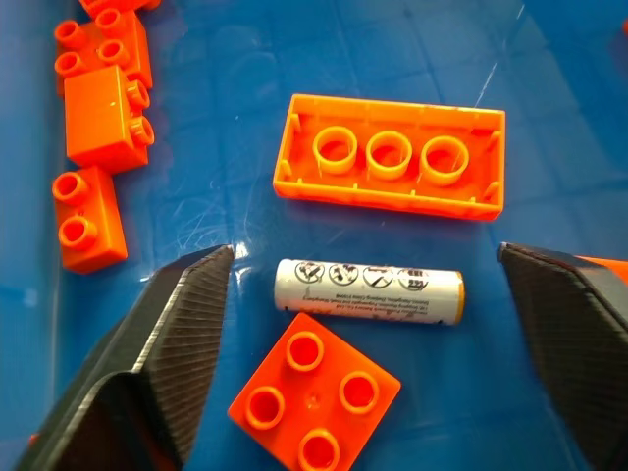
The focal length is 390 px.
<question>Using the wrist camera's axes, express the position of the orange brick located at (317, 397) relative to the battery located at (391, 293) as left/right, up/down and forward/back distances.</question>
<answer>Left 0.019 m, then down 0.024 m, then back 0.007 m</answer>
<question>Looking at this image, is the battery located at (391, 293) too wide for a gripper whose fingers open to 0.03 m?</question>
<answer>Nope</answer>
